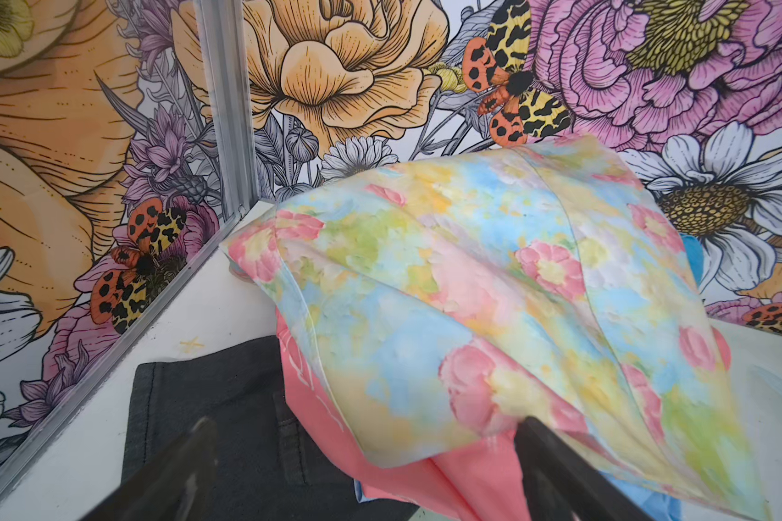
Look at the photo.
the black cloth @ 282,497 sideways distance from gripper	left: 6.2 cm
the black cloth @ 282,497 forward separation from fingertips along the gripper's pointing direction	7.1 cm
